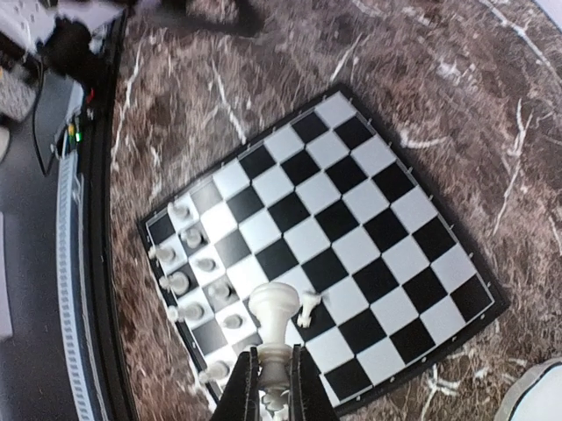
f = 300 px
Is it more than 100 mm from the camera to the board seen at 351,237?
Yes.

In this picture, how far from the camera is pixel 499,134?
251 mm.

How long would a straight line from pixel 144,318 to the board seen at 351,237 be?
245 mm.

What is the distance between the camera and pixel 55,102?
497 mm.

